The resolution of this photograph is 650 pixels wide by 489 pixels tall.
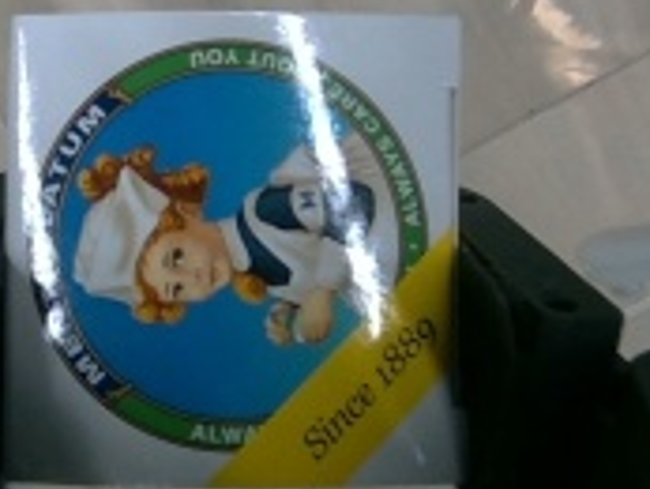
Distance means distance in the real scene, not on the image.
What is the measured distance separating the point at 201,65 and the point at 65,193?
0.74 inches

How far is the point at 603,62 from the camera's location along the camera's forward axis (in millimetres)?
224

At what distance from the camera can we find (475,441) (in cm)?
8.7

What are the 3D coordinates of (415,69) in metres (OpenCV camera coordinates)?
(0.009, -0.018, 0.086)

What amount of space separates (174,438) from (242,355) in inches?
0.42

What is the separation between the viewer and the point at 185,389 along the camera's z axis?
0.269 feet

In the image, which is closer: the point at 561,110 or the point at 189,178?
the point at 189,178

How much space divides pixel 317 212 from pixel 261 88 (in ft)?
0.045

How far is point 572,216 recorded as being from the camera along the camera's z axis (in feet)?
0.765

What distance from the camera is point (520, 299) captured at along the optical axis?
0.080 metres

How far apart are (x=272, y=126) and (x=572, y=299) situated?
3.2 centimetres

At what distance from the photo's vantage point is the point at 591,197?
0.233 m

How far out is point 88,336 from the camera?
80mm

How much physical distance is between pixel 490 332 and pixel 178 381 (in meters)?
0.030

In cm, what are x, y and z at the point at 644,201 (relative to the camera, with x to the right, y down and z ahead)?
(8.1, -1.2, 23.7)

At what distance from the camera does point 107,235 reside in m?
0.080

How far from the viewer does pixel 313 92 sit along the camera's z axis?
83mm

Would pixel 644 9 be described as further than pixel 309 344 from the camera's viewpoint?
Yes

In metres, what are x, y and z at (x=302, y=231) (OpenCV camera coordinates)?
(-0.003, -0.001, 0.084)

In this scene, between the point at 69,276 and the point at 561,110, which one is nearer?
the point at 69,276
